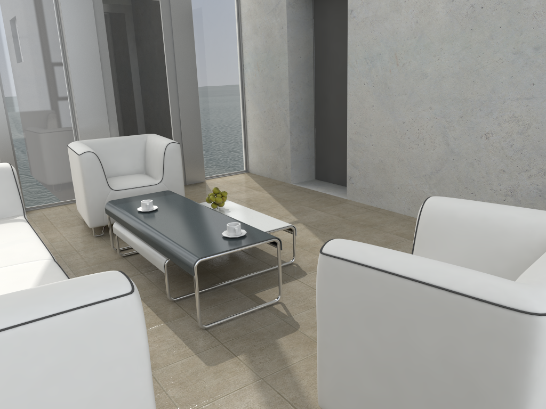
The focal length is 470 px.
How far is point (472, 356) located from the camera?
1.20 m

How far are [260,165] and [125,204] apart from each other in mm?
2744

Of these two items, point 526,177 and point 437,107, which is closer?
point 526,177

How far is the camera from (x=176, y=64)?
203 inches

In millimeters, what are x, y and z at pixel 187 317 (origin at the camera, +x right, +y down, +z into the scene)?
(-453, 600, 2503)

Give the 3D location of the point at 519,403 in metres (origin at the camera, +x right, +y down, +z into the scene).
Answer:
(0.60, 0.48, 1.15)

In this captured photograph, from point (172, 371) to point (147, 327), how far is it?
1.44ft

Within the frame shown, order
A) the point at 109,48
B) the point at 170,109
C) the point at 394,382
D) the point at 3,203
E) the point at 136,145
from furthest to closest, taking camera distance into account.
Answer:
1. the point at 170,109
2. the point at 109,48
3. the point at 136,145
4. the point at 3,203
5. the point at 394,382

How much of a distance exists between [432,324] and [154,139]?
3.43 meters

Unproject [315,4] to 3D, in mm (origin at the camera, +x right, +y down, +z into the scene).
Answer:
(449, -2122, 5012)

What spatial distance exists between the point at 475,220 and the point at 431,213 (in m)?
0.18

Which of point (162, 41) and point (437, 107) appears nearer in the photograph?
point (437, 107)

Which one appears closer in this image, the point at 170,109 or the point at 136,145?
the point at 136,145

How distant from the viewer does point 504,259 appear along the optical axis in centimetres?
173

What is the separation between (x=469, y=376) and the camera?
1220mm

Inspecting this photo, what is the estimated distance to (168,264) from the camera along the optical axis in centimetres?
322

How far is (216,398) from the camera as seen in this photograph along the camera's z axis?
1873 millimetres

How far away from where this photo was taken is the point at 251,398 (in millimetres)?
1866

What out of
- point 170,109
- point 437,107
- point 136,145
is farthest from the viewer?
point 170,109

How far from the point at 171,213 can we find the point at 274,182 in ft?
8.34

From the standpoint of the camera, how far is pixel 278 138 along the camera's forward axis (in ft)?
17.8

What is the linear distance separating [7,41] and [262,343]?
3816 mm

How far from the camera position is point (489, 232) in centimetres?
177
